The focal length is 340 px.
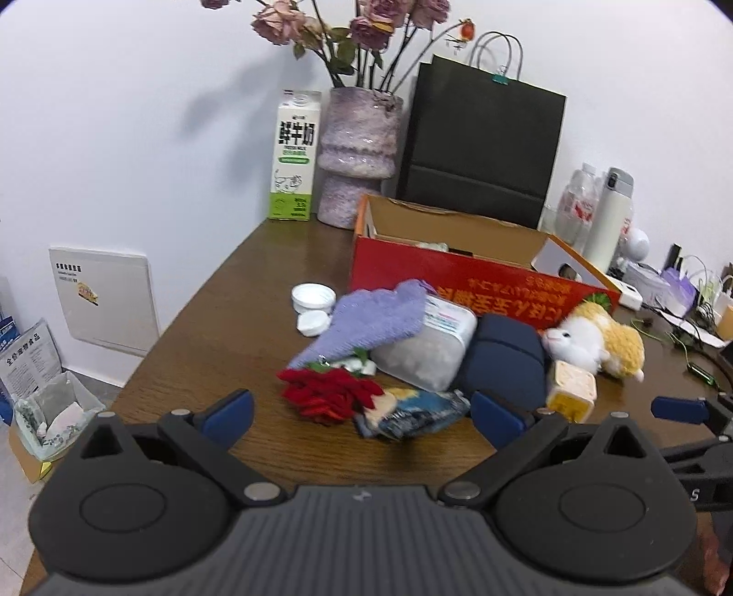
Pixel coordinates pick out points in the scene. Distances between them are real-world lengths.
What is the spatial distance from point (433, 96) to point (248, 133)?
36.7 cm

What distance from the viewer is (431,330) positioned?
0.247 metres

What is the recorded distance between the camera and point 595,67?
479 millimetres

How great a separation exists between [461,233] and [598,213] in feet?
0.986

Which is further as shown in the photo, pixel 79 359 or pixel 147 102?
pixel 79 359

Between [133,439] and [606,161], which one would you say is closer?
[133,439]

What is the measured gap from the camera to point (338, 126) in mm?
490

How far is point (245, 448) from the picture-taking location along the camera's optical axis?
184 millimetres

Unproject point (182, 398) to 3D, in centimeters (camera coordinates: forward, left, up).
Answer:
(20.8, 12.5, -6.2)

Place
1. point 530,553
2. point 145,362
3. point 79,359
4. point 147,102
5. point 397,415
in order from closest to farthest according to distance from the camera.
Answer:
point 530,553, point 397,415, point 145,362, point 147,102, point 79,359

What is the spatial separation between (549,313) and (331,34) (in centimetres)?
50.8

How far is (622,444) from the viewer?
71 mm

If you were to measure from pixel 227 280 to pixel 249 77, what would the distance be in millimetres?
467

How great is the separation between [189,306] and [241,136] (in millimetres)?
462

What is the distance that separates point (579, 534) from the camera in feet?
0.133

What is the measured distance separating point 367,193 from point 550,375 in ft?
1.377

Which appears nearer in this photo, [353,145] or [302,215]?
[353,145]

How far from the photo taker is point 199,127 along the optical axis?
23.11 inches

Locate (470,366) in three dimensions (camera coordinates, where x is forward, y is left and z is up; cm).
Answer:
(24.6, -8.0, -4.4)

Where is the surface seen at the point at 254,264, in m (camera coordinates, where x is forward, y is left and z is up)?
(0.411, 0.136, 0.054)

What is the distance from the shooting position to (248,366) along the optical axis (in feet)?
0.815

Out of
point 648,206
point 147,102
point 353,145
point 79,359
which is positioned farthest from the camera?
point 79,359

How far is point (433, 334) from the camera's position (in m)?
0.245
